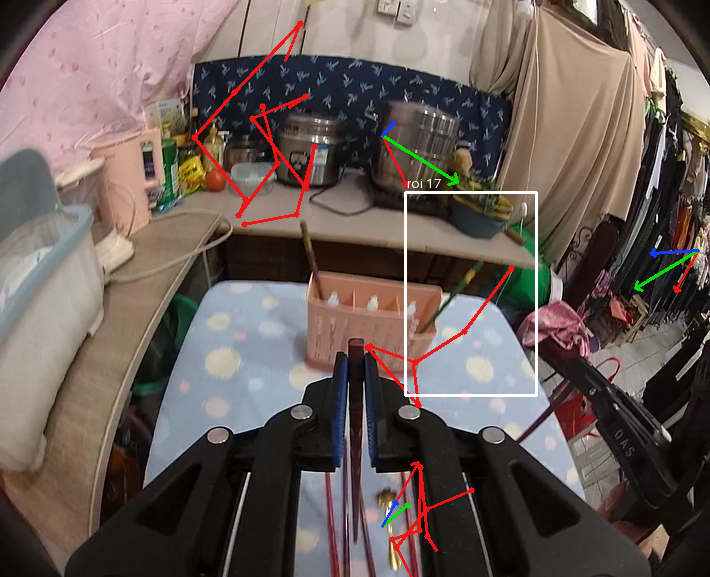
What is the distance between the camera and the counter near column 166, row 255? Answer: About 47.0 cm
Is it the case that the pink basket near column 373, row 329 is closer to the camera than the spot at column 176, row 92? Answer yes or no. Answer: Yes
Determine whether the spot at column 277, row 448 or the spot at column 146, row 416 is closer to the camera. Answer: The spot at column 277, row 448
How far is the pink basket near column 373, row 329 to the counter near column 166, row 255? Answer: About 45.2 cm
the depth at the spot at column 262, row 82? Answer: About 85.0 cm
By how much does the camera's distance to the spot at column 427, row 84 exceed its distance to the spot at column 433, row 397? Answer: About 49.4 cm
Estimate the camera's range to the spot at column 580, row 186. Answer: About 94.7 cm
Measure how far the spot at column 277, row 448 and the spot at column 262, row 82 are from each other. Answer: About 124.9 cm
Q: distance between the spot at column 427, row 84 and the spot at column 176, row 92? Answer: About 107.4 cm
